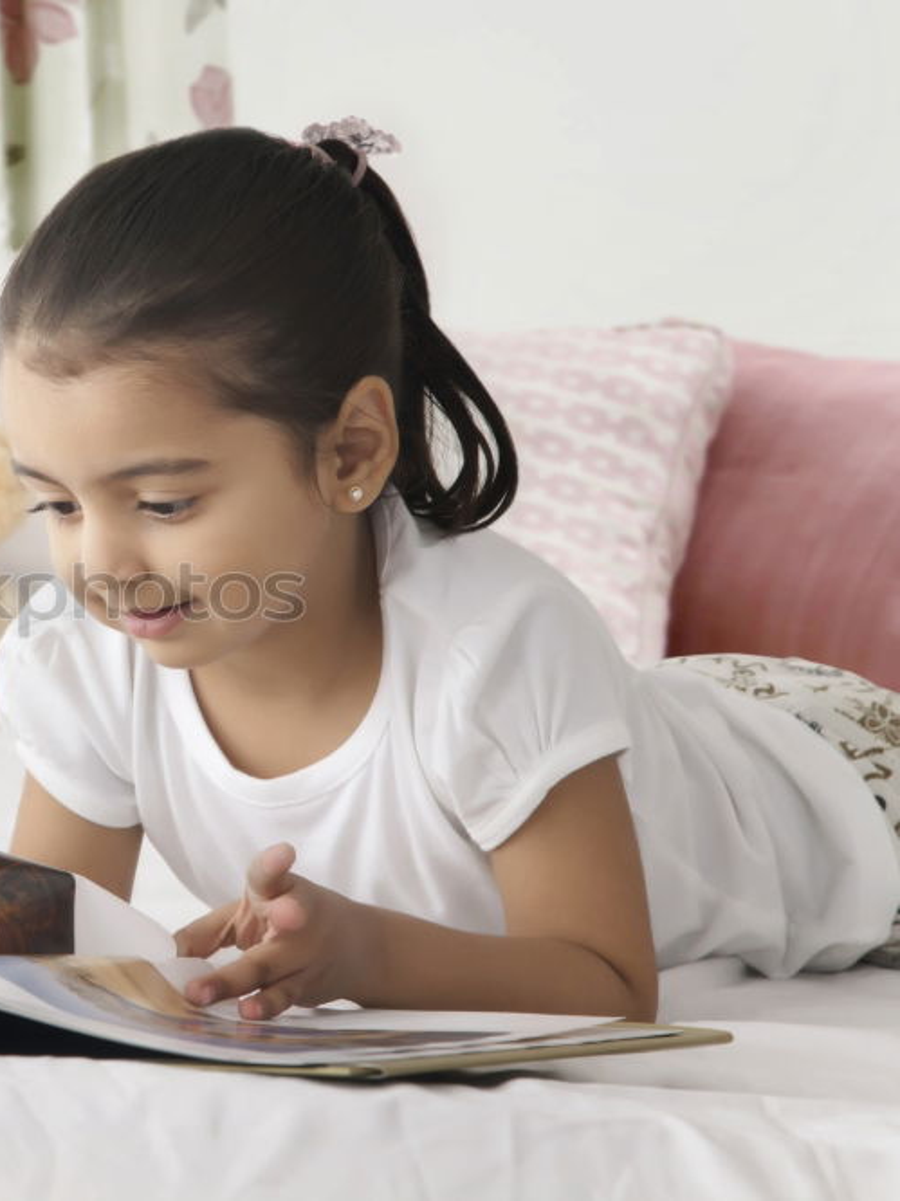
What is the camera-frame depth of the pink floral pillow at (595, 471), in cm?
335.0
